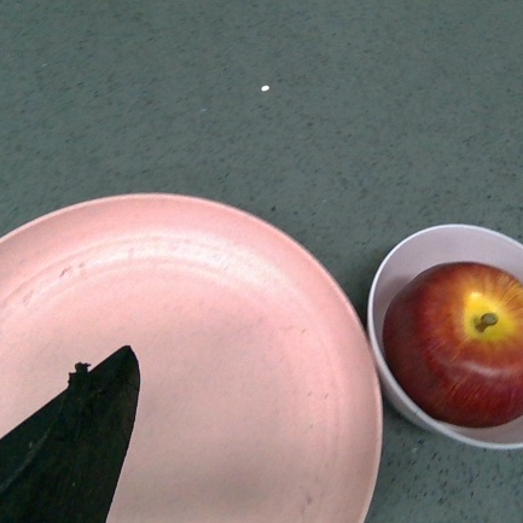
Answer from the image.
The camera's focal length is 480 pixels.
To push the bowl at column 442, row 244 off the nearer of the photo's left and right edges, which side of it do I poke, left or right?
left
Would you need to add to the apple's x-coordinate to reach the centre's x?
no
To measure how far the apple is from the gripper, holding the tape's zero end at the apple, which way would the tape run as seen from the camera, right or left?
left
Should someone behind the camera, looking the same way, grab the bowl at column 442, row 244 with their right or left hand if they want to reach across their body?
left
